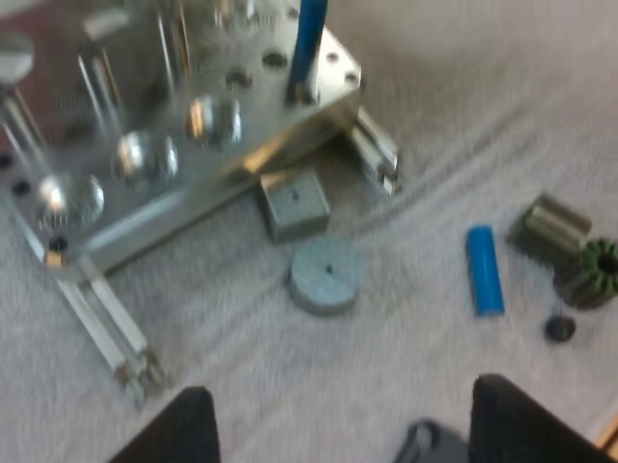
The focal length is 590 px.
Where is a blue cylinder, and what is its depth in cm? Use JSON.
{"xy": [481, 248], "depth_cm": 42.3}
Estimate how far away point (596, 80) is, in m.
0.523
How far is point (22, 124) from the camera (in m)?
0.350
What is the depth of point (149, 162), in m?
0.377
